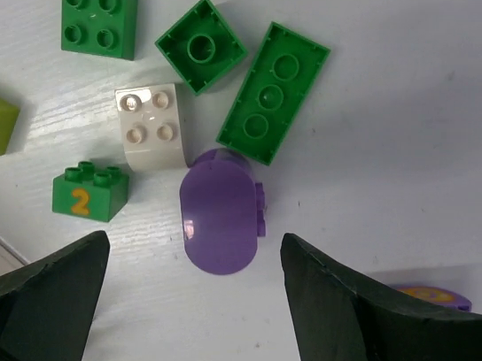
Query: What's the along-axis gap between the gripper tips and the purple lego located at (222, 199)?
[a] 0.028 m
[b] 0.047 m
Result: a
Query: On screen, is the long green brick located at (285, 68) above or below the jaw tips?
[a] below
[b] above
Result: b
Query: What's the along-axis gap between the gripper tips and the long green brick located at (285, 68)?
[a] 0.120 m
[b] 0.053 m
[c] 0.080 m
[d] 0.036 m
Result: c
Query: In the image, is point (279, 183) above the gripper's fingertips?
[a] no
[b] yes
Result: b
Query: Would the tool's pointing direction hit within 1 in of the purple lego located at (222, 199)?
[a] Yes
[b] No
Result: a
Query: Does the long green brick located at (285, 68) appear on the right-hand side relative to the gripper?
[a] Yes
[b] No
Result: a
